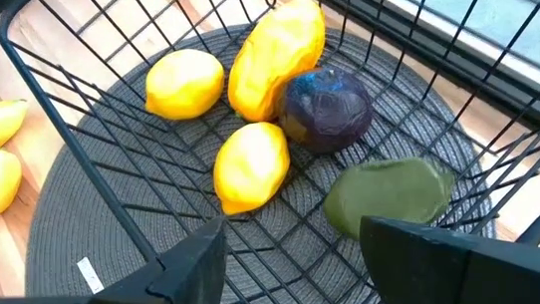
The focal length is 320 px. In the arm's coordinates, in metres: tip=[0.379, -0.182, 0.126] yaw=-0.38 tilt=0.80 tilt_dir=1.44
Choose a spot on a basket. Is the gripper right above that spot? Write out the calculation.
Basket: at (311, 294)
Spot straight below the gripper: (326, 273)
Gap right in the image ≈ -0.012 m
Gap up in the image ≈ -0.014 m
Image right, in the arm's axes = (cos(yaw), sin(yaw)) = (cos(-0.38), sin(-0.38)) = (0.929, -0.371)
Image up, in the arm's axes = (-sin(yaw), cos(yaw)) = (0.371, 0.929)
Move = gap right × image right + gap up × image up = -0.012 × (0.929, -0.371) + (-0.014) × (0.371, 0.929) = (-0.016, -0.009) m
Target = tip + move = (0.379, -0.182) + (-0.016, -0.009) = (0.363, -0.191) m
Length of the move = √((-0.016)² + (-0.009)²) = 0.018 m
Lined up (within 0.02 m)? 0.018 < 0.02, so yes
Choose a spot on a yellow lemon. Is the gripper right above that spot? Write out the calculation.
Yellow lemon: at (253, 156)
Spot straight below the gripper: (326, 273)
Gap right in the image ≈ -0.040 m
Gap up in the image ≈ 0.070 m
Image right, in the arm's axes = (cos(yaw), sin(yaw)) = (cos(-0.38), sin(-0.38)) = (0.929, -0.371)
Image up, in the arm's axes = (-sin(yaw), cos(yaw)) = (0.371, 0.929)
Move = gap right × image right + gap up × image up = -0.040 × (0.929, -0.371) + 0.070 × (0.371, 0.929) = (-0.011, 0.080) m
Target = tip + move = (0.379, -0.182) + (-0.011, 0.080) = (0.368, -0.102) m
Length of the move = √((-0.011)² + 0.080²) = 0.081 m
Lined up (within 0.02 m)? 0.081 ≥ 0.02, so no
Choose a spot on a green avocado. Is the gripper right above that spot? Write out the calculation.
Green avocado: at (391, 188)
Spot straight below the gripper: (326, 273)
Gap right in the image ≈ 0.044 m
Gap up in the image ≈ 0.041 m
Image right, in the arm's axes = (cos(yaw), sin(yaw)) = (cos(-0.38), sin(-0.38)) = (0.929, -0.371)
Image up, in the arm's axes = (-sin(yaw), cos(yaw)) = (0.371, 0.929)
Move = gap right × image right + gap up × image up = 0.044 × (0.929, -0.371) + 0.041 × (0.371, 0.929) = (0.056, 0.022) m
Target = tip + move = (0.379, -0.182) + (0.056, 0.022) = (0.435, -0.160) m
Length of the move = √(0.056² + 0.022²) = 0.060 m
Lined up (within 0.02 m)? 0.060 ≥ 0.02, so no
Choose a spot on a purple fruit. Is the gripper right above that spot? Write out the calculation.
Purple fruit: at (324, 102)
Spot straight below the gripper: (326, 273)
Gap right in the image ≈ 0.010 m
Gap up in the image ≈ 0.098 m
Image right, in the arm's axes = (cos(yaw), sin(yaw)) = (cos(-0.38), sin(-0.38)) = (0.929, -0.371)
Image up, in the arm's axes = (-sin(yaw), cos(yaw)) = (0.371, 0.929)
Move = gap right × image right + gap up × image up = 0.010 × (0.929, -0.371) + 0.098 × (0.371, 0.929) = (0.046, 0.087) m
Target = tip + move = (0.379, -0.182) + (0.046, 0.087) = (0.425, -0.095) m
Length of the move = √(0.046² + 0.087²) = 0.098 m
Lined up (within 0.02 m)? 0.098 ≥ 0.02, so no
